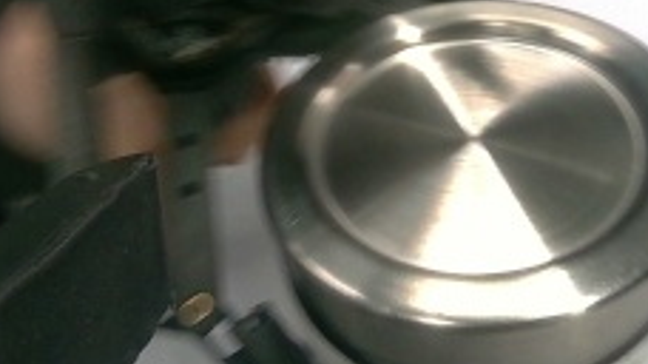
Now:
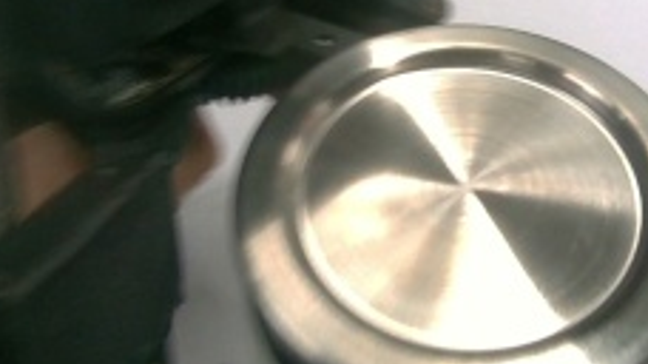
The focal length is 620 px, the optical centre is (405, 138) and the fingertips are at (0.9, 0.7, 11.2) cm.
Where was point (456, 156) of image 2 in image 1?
[467, 114]
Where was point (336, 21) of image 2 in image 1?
out of view
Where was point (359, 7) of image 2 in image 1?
out of view
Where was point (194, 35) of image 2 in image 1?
out of view
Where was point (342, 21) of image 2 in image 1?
out of view
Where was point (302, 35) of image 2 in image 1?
out of view
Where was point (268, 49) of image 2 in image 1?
[324, 11]
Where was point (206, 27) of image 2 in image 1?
out of view
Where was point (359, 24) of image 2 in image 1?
out of view
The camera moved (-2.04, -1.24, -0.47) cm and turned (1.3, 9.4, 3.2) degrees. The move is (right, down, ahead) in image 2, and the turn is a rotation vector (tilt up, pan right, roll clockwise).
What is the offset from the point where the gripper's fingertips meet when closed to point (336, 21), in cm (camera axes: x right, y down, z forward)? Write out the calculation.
Same point in image 1: out of view, so can't triangulate
Depth ≈ 15.7 cm
Right of the camera = (x - centre x) × depth / focal length = (336 - 405) × 15.7 / 620 = -1.7 cm
Down from the camera = (y - centre y) × depth / focal length = (21 - 138) × 15.7 / 620 = -3.0 cm
From the fingertips = (right, down, depth) - fingertips = (-1.7, -3.0, 15.7) - (0.9, 0.7, 11.2) = (-2.6, -3.7, 4.5) cm
Would the fingertips close on that exact spot? no
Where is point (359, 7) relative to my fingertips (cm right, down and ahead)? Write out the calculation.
Same point in image 1: out of view, so can't triangulate
Depth ≈ 15.7 cm
Right of the camera = (x - centre x) × depth / focal length = (359 - 405) × 15.7 / 620 = -1.2 cm
Down from the camera = (y - centre y) × depth / focal length = (7 - 138) × 15.7 / 620 = -3.3 cm
From the fingertips = (right, down, depth) - fingertips = (-1.2, -3.3, 15.7) - (0.9, 0.7, 11.2) = (-2.1, -4.0, 4.5) cm
Would the fingertips close on that exact spot? no
